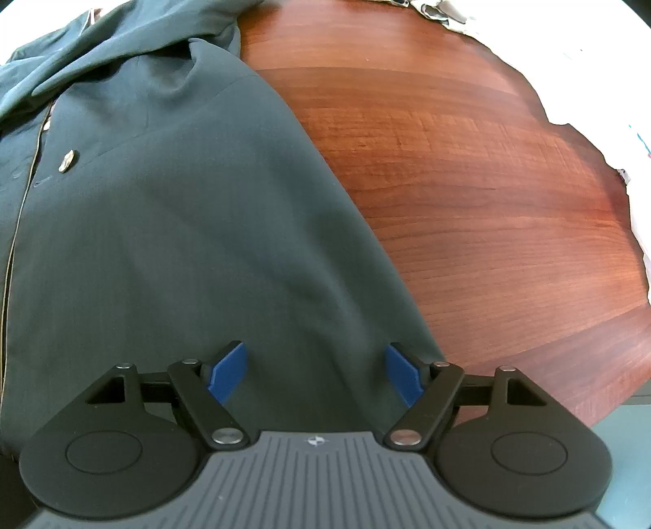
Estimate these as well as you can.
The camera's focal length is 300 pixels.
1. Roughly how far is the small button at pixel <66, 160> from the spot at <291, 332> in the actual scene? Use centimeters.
24.6 cm
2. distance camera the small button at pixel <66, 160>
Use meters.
0.185 m
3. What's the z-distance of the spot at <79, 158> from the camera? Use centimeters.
18.7 cm
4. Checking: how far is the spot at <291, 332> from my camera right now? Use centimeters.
16.0 cm
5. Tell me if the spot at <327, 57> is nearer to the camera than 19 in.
yes
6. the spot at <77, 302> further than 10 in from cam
no
